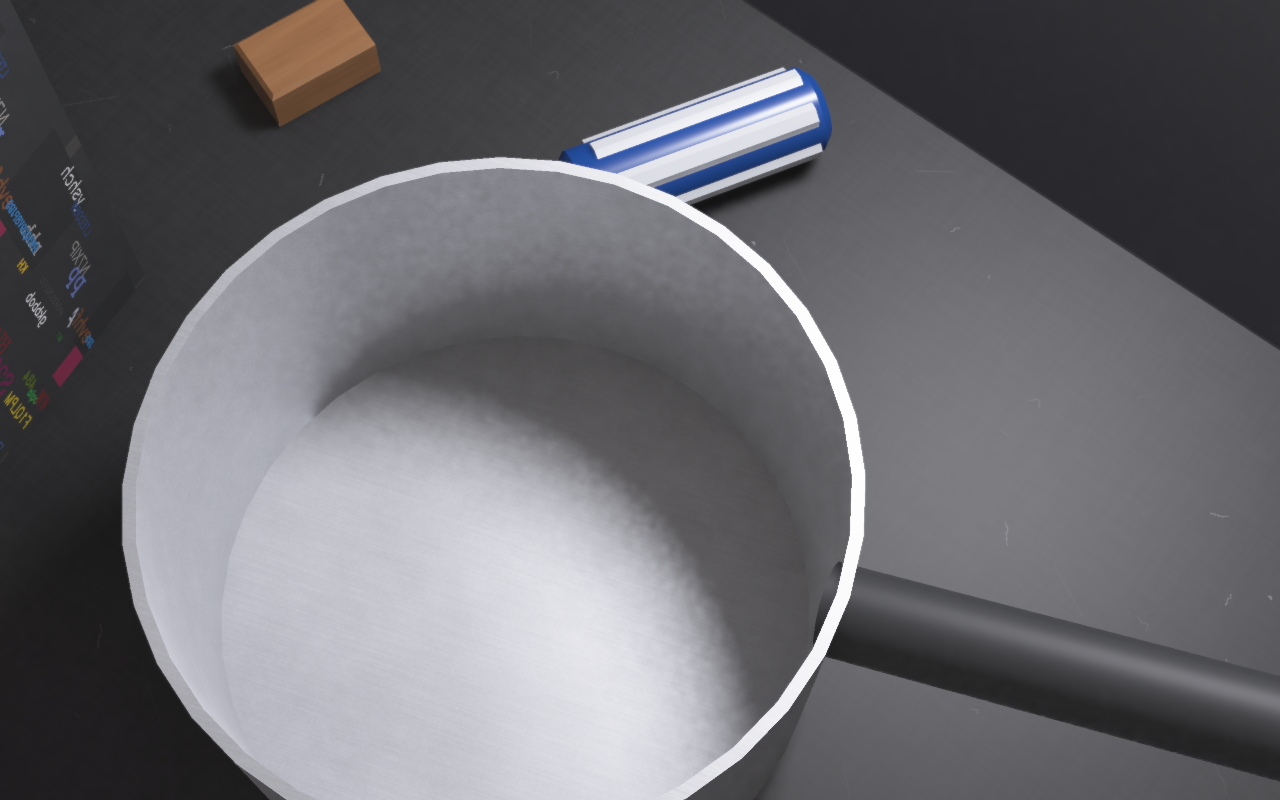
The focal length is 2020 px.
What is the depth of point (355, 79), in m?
0.612
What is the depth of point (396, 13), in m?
0.626
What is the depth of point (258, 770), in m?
0.436
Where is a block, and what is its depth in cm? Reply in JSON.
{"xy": [307, 58], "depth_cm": 60.0}
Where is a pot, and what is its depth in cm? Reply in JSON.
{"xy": [554, 514], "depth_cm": 55.6}
